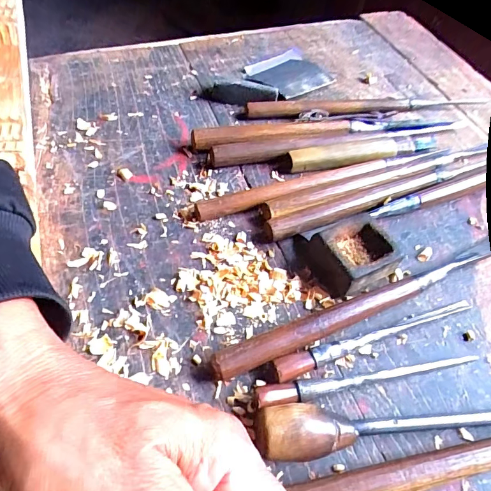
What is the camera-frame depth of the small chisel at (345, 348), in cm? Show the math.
Opposite edges: (274, 373), (471, 306)
True span parallel to the image plane ≈ 13.5 cm
Span in pixels = sqrt((471 - 274)^2 + (373 - 306)^2) = 208 px
Focal length ≈ 400 px
Distance = focal length * true span / span in pixels = 400 * 13.5 / 208 = 26.0 cm
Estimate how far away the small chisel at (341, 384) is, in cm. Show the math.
Opposite edges: (255, 395), (476, 360)
True span parallel to the image plane ≈ 13.6 cm
Span in pixels = sqrt((476 - 255)^2 + (395 - 360)^2) = 224 px
Distance = focal length * true span / span in pixels = 400 * 13.6 / 224 = 24.3 cm
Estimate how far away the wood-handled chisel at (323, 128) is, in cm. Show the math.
Opposite edges: (196, 149), (451, 123)
True span parallel to the image plane ≈ 23.8 cm
Span in pixels = sqrt((451 - 196)^2 + (149 - 123)^2) = 256 px
Distance = focal length * true span / span in pixels = 400 * 23.8 / 256 = 37.2 cm
